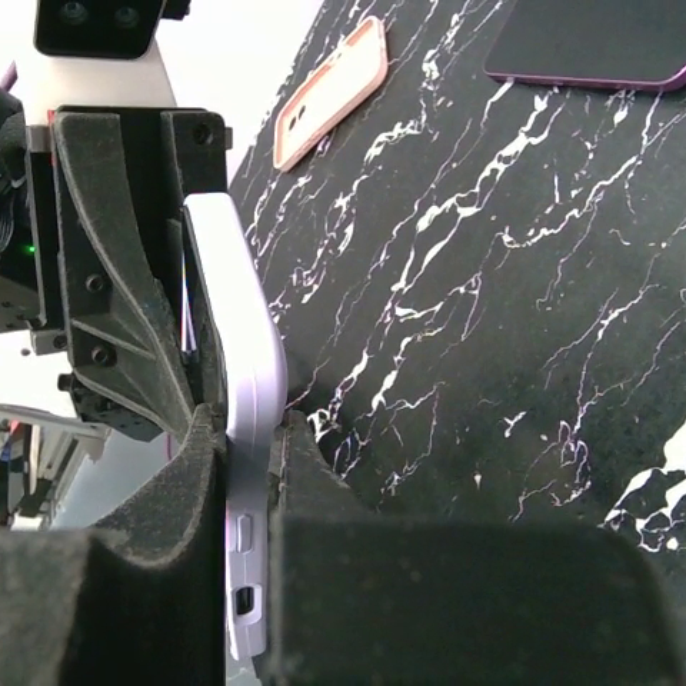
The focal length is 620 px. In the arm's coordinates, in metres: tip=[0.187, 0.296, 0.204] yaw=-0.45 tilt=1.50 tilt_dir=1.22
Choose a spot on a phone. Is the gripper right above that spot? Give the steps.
Phone: at (606, 43)
Where the gripper would land: (659, 539)
Offset right in the image ≈ 0.063 m (measured parallel to the ground, though from here the point appears left of the landing spot)
Offset up in the image ≈ 0.237 m
Image right, in the arm's axes = (cos(yaw), sin(yaw)) = (cos(-0.45), sin(-0.45)) = (0.900, -0.435)
Image up, in the arm's axes = (-sin(yaw), cos(yaw)) = (0.435, 0.900)
Move = offset right · image right + offset up · image up = 0.063 · (0.900, -0.435) + 0.237 · (0.435, 0.900) = (0.160, 0.186) m
New position = tip + move = (0.187, 0.296) + (0.160, 0.186) = (0.347, 0.482) m
Distance to move = √(0.160² + 0.186²) = 0.245 m
Lined up (within 0.02 m)? 0.245 ≥ 0.02, so no
